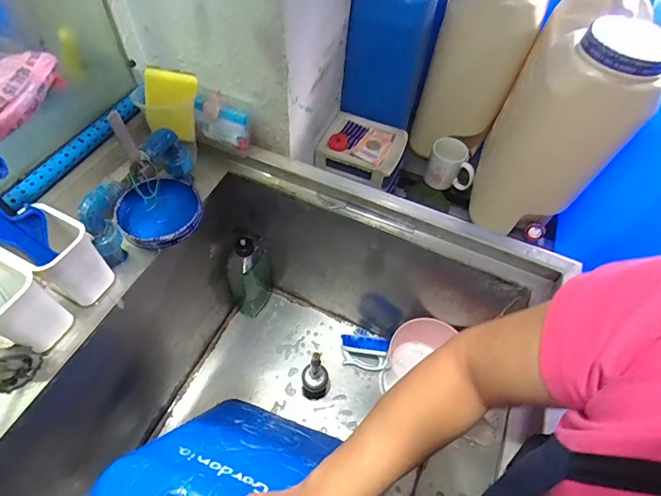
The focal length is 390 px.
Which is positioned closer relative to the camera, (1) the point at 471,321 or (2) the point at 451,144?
(1) the point at 471,321

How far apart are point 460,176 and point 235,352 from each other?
27.16 inches

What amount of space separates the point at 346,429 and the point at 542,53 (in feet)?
2.682

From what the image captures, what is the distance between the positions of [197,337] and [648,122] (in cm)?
93.1

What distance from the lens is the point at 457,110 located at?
121.4 cm

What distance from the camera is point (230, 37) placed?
532 mm

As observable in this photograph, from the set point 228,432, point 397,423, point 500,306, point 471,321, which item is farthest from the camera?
point 471,321

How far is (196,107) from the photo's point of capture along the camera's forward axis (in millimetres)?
630

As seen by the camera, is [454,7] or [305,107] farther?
[454,7]

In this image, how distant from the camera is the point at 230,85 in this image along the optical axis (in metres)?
0.599

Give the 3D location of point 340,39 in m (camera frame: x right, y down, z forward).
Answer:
(0.017, -0.379, 0.704)

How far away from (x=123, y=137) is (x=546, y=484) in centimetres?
51.2

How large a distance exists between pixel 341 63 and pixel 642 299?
690 mm

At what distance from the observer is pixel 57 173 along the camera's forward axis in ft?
1.730

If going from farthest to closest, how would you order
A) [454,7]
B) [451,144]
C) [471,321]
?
[451,144], [454,7], [471,321]

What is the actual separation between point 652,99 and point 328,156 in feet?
1.764

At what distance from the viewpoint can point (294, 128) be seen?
0.653 metres

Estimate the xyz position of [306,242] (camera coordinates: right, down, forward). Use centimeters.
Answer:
(-6.3, -1.5, 100.3)

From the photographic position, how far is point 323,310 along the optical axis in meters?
0.968

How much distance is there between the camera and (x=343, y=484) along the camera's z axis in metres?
0.355

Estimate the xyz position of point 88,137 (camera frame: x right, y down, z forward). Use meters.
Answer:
(-0.354, -0.162, 0.557)

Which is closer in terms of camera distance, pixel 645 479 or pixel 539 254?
pixel 645 479

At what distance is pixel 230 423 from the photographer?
604 millimetres
